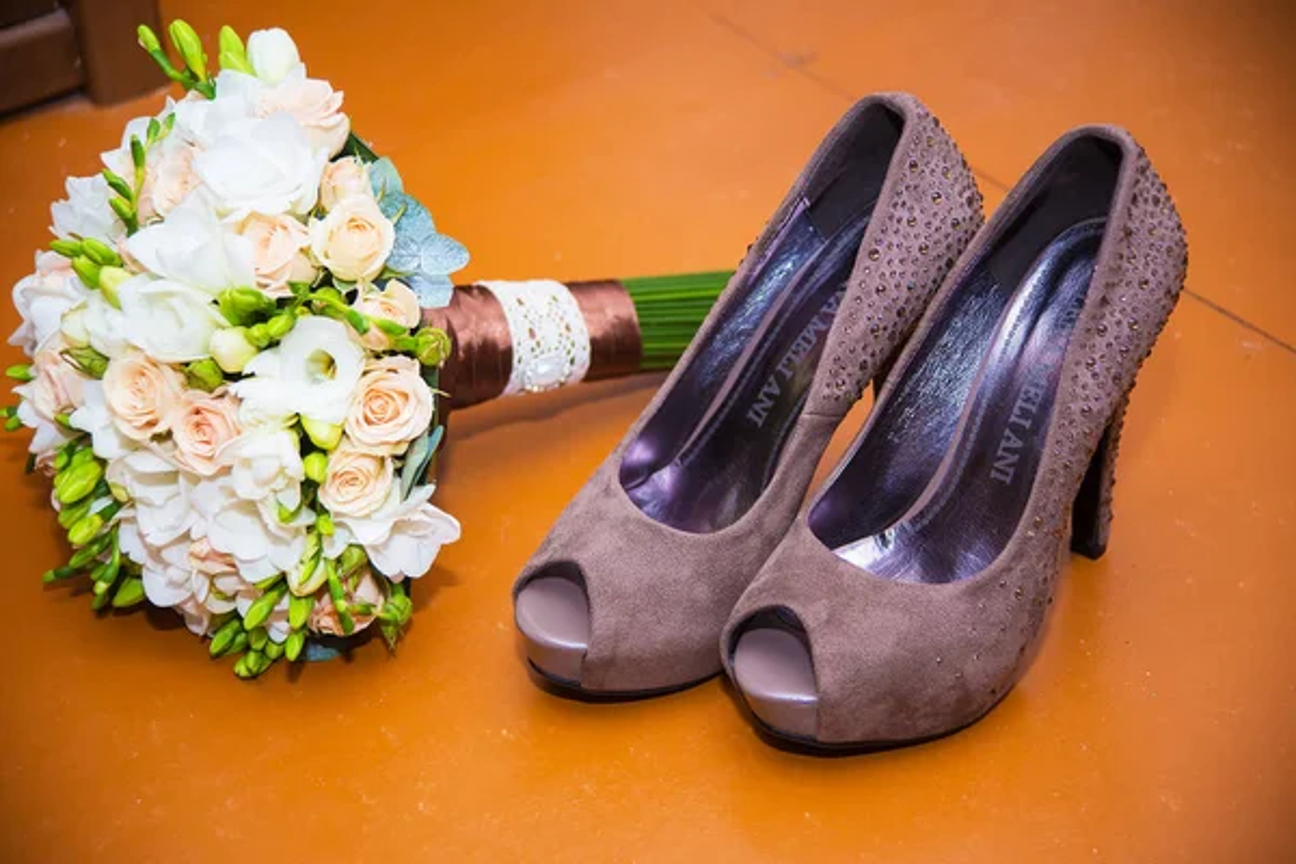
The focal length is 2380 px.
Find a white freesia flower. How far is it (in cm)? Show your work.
Pixel: (303, 374)
Edges: (243, 409), (359, 344)
Size in pixels = sqrt((359 - 243)^2 + (409 - 344)^2) = 133 px
Actual size ≈ 4.3 cm
Distance = focal length * actual size / size in pixels = 2380 * 4.3 / 133 = 76.9 cm
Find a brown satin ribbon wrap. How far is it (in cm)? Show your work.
Pixel: (495, 340)
Edges: (450, 351), (638, 325)
Size in pixels = sqrt((638 - 450)^2 + (351 - 325)^2) = 190 px
Actual size ≈ 7.1 cm
Distance = focal length * actual size / size in pixels = 2380 * 7.1 / 190 = 88.9 cm
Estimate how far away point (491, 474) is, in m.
0.922
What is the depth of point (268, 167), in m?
0.781
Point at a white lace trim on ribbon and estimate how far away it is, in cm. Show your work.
Pixel: (543, 335)
Edges: (528, 281), (558, 385)
Size in pixels = sqrt((558 - 528)^2 + (385 - 281)^2) = 108 px
Actual size ≈ 4.1 cm
Distance = focal length * actual size / size in pixels = 2380 * 4.1 / 108 = 90.4 cm
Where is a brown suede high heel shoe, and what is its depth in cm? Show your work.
Pixel: (986, 456)
Edges: (813, 746), (1145, 158)
Size in pixels = sqrt((1145 - 813)^2 + (746 - 158)^2) = 675 px
Actual size ≈ 22.7 cm
Distance = focal length * actual size / size in pixels = 2380 * 22.7 / 675 = 80.0 cm
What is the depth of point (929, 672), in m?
0.765
